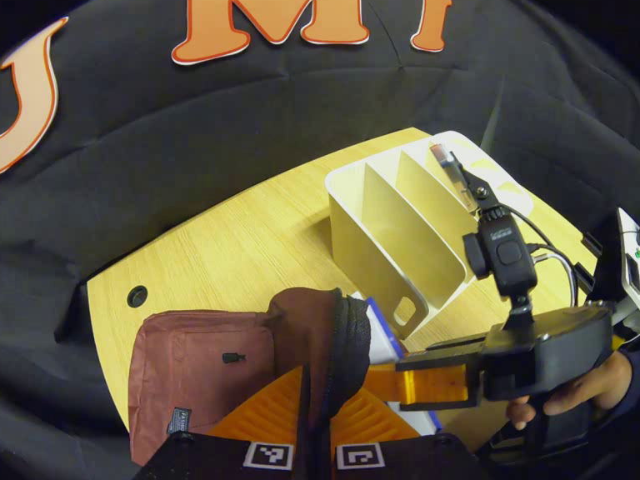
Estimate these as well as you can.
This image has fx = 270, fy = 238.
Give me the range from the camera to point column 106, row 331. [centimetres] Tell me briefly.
39.6 cm or so.

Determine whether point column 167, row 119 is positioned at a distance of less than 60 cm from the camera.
yes

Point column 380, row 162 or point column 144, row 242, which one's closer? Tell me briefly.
Pretty sure it's point column 380, row 162.

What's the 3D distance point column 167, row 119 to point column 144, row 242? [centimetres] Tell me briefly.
About 34.7 cm apart.

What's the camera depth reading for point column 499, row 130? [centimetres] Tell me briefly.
Depth: 81.9 cm.

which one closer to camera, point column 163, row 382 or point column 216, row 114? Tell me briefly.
Going with point column 163, row 382.

